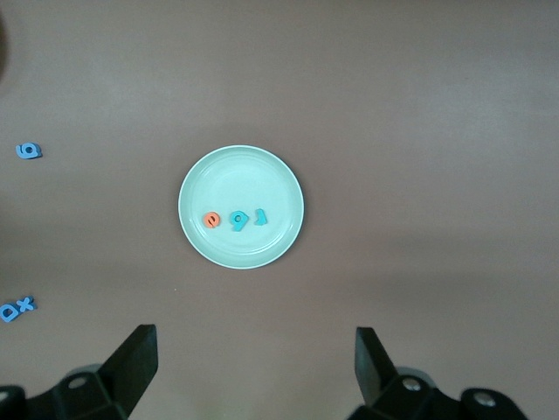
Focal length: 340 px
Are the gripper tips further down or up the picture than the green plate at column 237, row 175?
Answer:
down
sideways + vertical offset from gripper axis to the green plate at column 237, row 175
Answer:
left by 0.058 m, up by 0.072 m
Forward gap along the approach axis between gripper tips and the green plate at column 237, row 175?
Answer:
0.396 m
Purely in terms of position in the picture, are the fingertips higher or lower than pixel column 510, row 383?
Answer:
higher
